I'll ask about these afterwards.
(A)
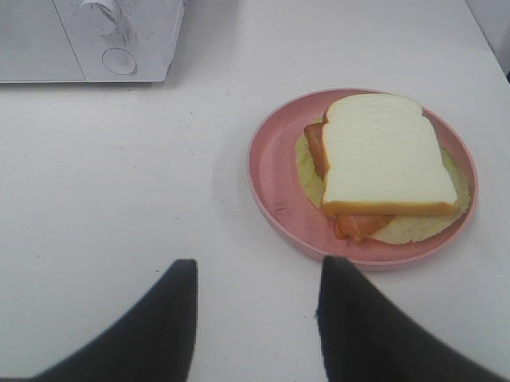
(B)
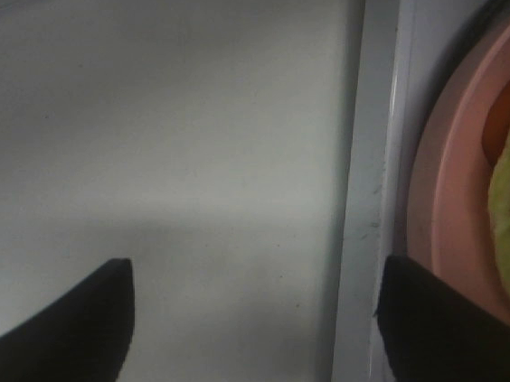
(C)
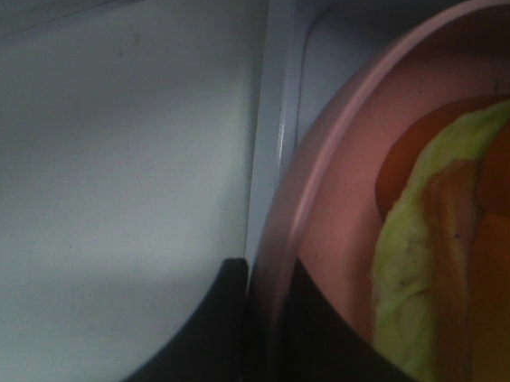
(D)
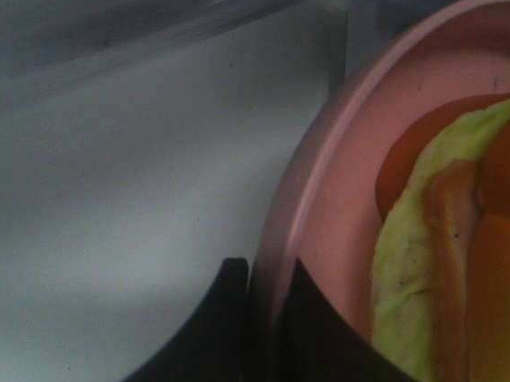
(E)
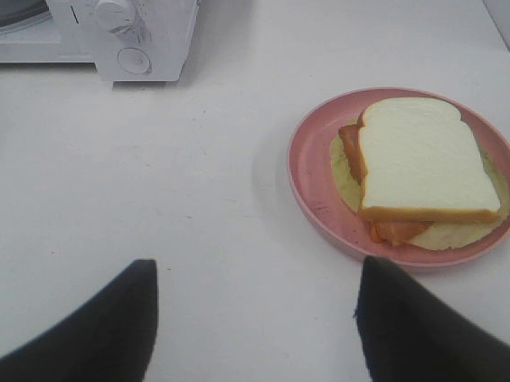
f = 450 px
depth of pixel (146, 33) About 0.472 metres
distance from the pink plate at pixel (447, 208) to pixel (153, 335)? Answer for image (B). About 0.148 metres
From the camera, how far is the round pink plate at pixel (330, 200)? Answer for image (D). About 0.137 metres
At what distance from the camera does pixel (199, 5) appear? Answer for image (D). About 0.249 metres
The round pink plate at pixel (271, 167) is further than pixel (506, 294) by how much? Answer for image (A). About 0.074 metres
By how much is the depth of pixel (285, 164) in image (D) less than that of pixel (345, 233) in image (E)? 0.121 metres
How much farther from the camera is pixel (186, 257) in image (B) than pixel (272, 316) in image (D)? 0.127 metres
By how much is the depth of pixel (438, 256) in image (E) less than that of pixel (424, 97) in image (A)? 0.155 metres
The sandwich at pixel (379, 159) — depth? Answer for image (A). About 0.394 metres
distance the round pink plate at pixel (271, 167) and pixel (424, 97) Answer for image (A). About 0.216 metres
